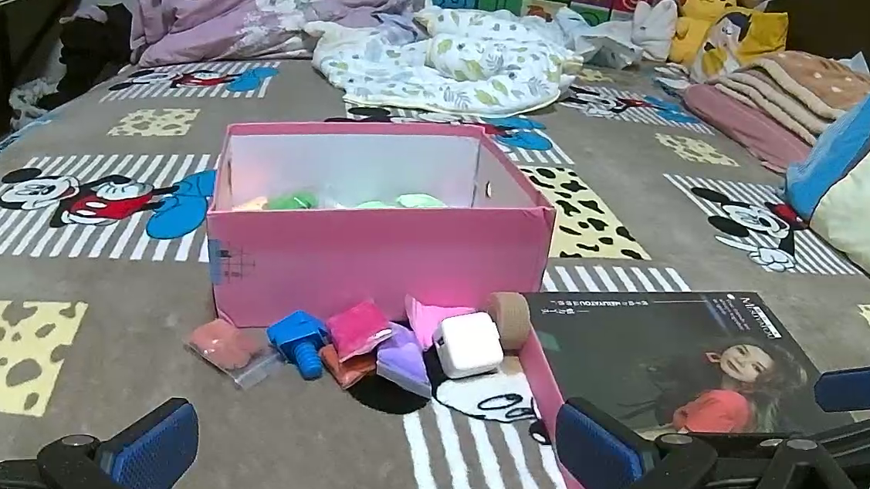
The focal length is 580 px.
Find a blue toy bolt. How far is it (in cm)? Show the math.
Position in the image: (299, 335)
Opposite edges: (286, 359), (323, 324)
Span in the image = √((323 − 286)² + (359 − 324)²) = 51 px
Real span ≈ 3.9 cm
Distance = focal length × real span / span in the image = 580 × 3.9 / 51 = 44.4 cm
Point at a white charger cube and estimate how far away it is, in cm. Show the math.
Position in the image: (466, 342)
Opposite edges: (437, 352), (500, 337)
Span in the image = √((500 − 437)² + (352 − 337)²) = 65 px
Real span ≈ 5.0 cm
Distance = focal length × real span / span in the image = 580 × 5.0 / 65 = 44.6 cm
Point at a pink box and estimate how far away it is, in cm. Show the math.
Position in the image: (320, 261)
Opposite edges: (207, 225), (553, 220)
Span in the image = √((553 − 207)² + (225 − 220)²) = 346 px
Real span ≈ 27.7 cm
Distance = focal length × real span / span in the image = 580 × 27.7 / 346 = 46.4 cm
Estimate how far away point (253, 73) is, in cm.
120.2
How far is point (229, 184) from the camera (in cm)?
58.8
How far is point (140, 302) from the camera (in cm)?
48.0
